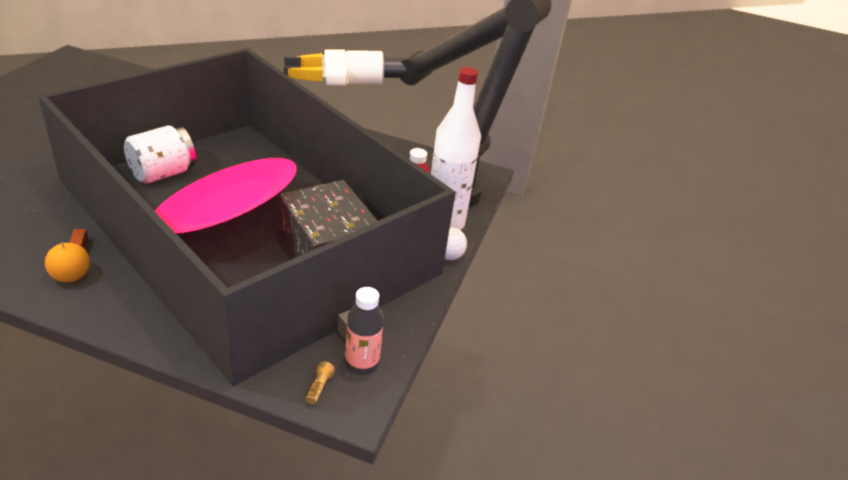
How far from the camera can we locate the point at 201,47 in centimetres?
344.8

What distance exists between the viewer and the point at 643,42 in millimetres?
4142

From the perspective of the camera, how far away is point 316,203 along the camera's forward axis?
1.161 meters

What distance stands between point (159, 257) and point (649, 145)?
2619 mm

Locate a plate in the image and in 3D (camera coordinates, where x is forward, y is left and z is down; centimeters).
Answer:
(226, 194), at (124.5, 35.1, -8.1)

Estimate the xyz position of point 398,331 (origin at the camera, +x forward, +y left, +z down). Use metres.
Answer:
(1.074, 0.039, 0.140)

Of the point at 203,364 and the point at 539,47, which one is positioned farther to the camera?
the point at 539,47

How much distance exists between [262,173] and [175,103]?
243mm

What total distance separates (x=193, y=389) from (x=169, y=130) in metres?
0.535

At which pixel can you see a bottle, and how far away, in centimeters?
[458, 146], 116.7 centimeters

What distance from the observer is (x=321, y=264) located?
95.1cm

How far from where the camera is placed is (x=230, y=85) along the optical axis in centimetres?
140.9

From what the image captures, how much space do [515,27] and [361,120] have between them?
78.95 inches

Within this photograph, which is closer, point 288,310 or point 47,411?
point 288,310

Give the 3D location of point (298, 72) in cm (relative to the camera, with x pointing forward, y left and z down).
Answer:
(140.3, 25.2, -33.6)

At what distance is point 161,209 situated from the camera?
4.034 feet

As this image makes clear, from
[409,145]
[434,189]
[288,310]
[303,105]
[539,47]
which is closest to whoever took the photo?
[288,310]

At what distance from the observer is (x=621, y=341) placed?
7.098 feet

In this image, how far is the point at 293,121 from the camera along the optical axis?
1.354 metres
